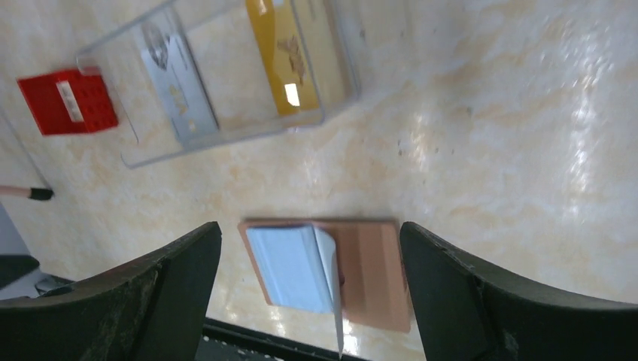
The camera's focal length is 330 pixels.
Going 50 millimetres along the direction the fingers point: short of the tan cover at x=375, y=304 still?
No.

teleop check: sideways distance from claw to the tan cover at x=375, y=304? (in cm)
Right: 5.5 centimetres.

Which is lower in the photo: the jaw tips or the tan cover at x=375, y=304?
The tan cover at x=375, y=304.

